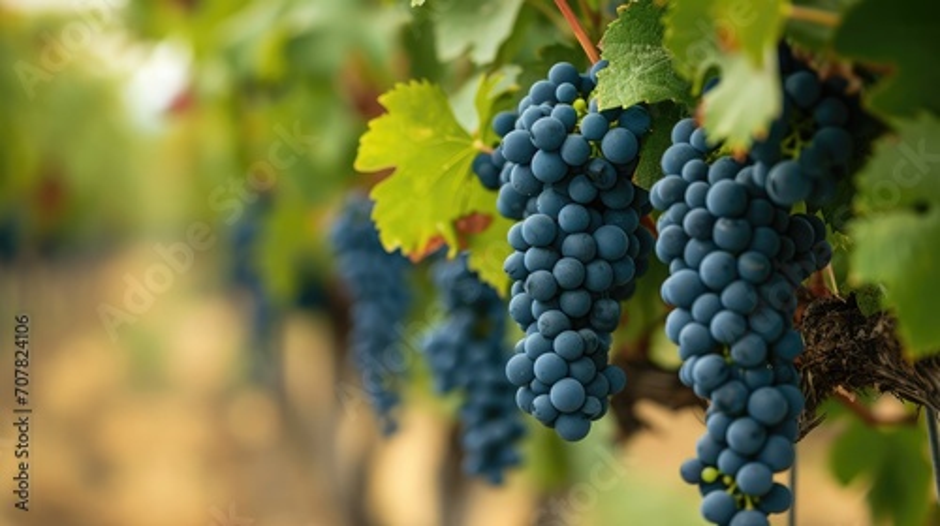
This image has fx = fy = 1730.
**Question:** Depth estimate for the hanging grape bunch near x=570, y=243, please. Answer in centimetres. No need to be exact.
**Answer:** 66cm or so.

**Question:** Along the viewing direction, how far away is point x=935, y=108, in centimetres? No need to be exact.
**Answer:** Looks like 59cm.

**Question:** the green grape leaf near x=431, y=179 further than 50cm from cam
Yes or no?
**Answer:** Yes

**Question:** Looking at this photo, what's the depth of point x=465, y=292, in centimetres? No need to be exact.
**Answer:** About 101cm from the camera.

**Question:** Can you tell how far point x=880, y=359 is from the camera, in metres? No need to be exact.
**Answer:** I'd estimate 0.67m.

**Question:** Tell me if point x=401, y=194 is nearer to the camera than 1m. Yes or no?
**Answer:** Yes

